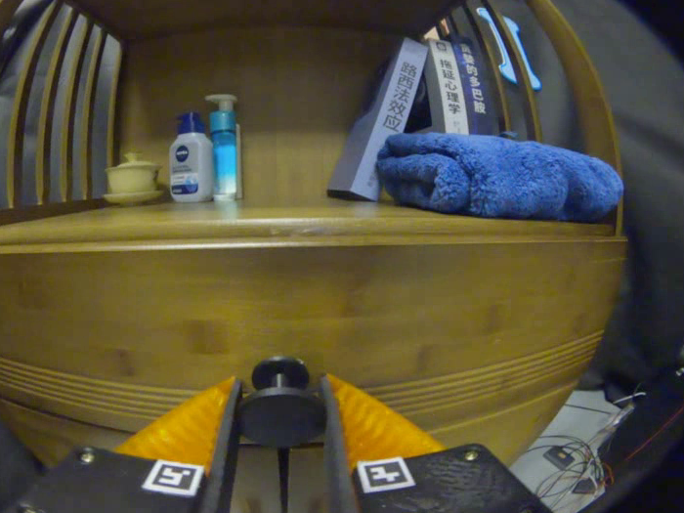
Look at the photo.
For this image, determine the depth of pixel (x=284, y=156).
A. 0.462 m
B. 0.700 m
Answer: A
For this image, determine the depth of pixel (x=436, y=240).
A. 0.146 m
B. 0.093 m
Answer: A
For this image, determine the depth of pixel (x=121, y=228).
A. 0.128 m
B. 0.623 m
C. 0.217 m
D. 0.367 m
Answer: A
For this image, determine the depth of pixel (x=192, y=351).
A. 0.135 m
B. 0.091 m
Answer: A
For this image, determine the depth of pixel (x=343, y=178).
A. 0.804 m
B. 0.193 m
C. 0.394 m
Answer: C
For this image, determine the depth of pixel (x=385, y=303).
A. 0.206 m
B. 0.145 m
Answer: B
